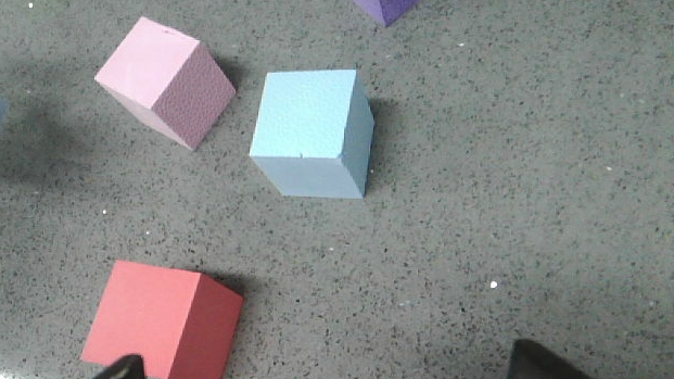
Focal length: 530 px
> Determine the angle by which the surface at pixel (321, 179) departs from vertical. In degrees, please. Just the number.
2
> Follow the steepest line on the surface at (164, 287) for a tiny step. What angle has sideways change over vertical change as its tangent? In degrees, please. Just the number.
90
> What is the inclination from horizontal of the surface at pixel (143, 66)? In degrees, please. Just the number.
0
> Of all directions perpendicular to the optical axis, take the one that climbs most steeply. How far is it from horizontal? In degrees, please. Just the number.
30
